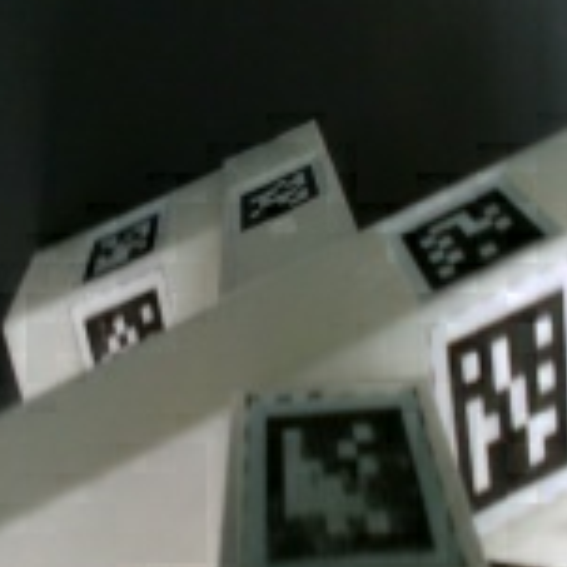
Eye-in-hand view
Estimate how far from the lens the surface at (456,392) is. Give it in cm.

11.0 centimetres

Work out how far the surface at (65,538) is from the camera's viewpoint. Give it in cm.

10.9 centimetres

Quick one: depth of the surface at (369,369)? Give it in cm.

10.8 centimetres

What distance separates the surface at (339,369) from the camera? Give it in cm.

10.7 centimetres

